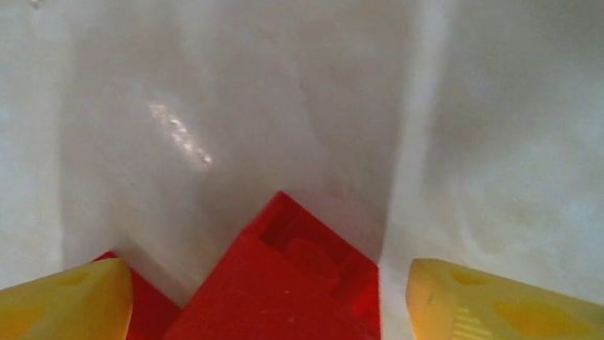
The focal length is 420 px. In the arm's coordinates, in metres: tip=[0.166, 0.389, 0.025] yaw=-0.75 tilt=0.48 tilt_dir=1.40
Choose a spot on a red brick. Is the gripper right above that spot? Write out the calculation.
Red brick: at (278, 314)
Where the gripper would land: (270, 279)
Error right in the picture ≈ 0.006 m
Error up in the picture ≈ 0.000 m
Picture right, in the arm's axes = (cos(yaw), sin(yaw)) = (cos(-0.75), sin(-0.75)) = (0.732, -0.682)
Picture up, in the arm's axes = (-sin(yaw), cos(yaw)) = (0.682, 0.732)
Move = error right × picture right + error up × picture up = 0.006 × (0.732, -0.682) + 0.000 × (0.682, 0.732) = (0.004, -0.004) m
Target = tip + move = (0.166, 0.389) + (0.004, -0.004) = (0.170, 0.385) m
Length of the move = √(0.004² + (-0.004)²) = 0.006 m
Lined up (within 0.02 m)? 0.006 < 0.02, so yes
